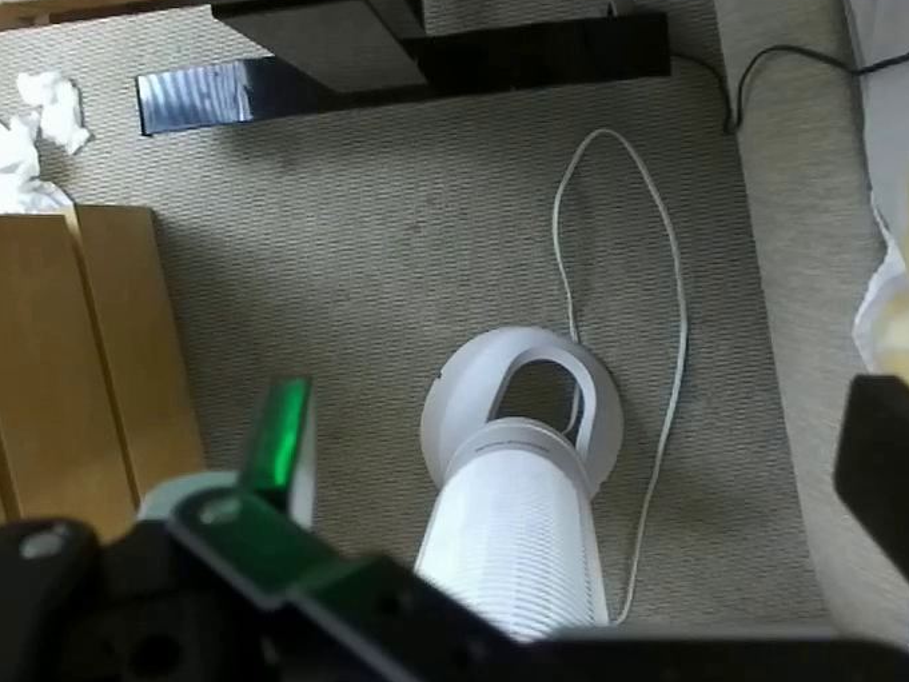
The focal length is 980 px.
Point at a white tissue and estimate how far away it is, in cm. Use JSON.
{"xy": [46, 88], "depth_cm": 130.3}
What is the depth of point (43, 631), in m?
0.094
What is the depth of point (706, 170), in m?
1.168
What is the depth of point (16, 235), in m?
0.918
